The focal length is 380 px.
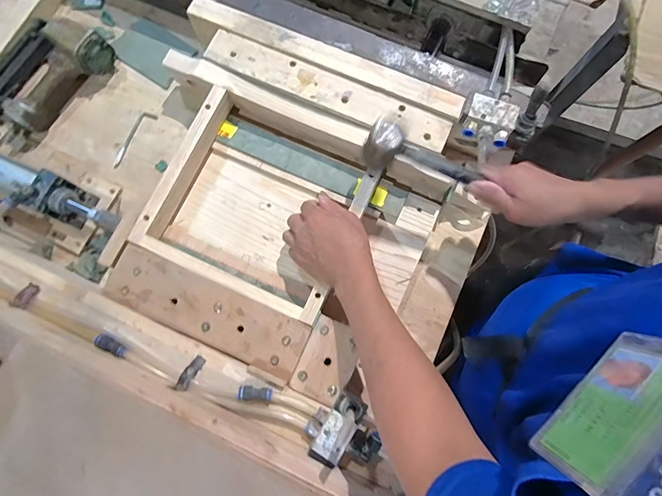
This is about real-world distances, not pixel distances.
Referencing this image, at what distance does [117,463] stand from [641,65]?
1016 millimetres

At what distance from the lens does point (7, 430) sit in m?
0.41

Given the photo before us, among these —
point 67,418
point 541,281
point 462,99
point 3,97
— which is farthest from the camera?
point 3,97

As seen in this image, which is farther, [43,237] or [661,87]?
[661,87]

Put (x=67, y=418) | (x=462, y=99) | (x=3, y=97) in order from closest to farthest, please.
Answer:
1. (x=67, y=418)
2. (x=462, y=99)
3. (x=3, y=97)

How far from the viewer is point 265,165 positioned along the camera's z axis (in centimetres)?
61.0

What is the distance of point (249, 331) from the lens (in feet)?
1.65

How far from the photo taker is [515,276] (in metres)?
0.73

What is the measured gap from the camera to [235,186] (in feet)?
2.01

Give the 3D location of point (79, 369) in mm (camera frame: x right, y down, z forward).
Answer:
(-278, 134, 419)

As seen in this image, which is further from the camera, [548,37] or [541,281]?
[548,37]

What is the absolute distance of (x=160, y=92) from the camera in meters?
0.66

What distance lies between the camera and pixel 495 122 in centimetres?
53.3

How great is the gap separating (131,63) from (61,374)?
0.54 m

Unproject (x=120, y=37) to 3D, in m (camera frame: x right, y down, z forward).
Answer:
(-0.382, -0.382, 0.689)

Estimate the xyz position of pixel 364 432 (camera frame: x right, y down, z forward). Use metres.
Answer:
(0.041, 0.226, 0.464)

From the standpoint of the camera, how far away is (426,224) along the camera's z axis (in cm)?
59.8

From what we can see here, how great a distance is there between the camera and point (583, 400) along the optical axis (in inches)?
9.62

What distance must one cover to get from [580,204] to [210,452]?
1.588 feet

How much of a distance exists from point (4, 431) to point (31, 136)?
0.48m

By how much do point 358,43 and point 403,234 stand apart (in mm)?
305

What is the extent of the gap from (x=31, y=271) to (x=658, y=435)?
0.65 m

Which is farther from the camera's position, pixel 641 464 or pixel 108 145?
pixel 108 145
